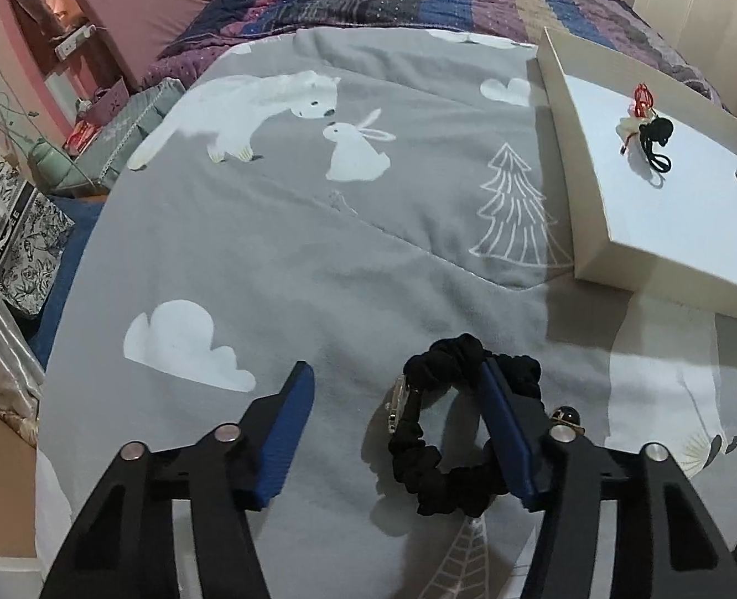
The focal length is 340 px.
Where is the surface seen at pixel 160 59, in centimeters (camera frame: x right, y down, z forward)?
(-79.2, -86.0, 84.8)

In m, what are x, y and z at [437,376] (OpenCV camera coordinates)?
(0.024, 0.027, 0.116)

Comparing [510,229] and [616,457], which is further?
[510,229]

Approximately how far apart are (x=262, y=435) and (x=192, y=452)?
0.019m

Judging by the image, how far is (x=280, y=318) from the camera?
14.2cm

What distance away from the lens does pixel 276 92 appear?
21.6 centimetres

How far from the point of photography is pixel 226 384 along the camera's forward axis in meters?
0.131

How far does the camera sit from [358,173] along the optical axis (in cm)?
17.3

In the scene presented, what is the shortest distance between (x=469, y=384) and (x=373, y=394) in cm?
3.7

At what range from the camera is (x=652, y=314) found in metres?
0.129

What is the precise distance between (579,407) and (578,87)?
0.844ft

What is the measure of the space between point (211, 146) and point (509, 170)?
189mm

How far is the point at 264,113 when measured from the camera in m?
0.205

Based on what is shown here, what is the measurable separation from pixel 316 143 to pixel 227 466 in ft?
0.579

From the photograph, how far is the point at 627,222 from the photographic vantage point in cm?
15.1

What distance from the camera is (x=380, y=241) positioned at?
155mm

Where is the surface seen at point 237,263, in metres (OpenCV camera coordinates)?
(-0.063, -0.017, 0.155)

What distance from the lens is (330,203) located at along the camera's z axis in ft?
0.545

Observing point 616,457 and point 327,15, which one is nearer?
point 616,457

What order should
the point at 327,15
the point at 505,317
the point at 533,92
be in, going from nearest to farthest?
1. the point at 505,317
2. the point at 533,92
3. the point at 327,15

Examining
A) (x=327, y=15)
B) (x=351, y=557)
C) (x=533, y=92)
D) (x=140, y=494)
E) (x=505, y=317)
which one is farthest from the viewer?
(x=327, y=15)

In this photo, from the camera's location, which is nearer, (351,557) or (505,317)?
(351,557)

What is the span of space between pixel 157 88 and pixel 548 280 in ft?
4.177
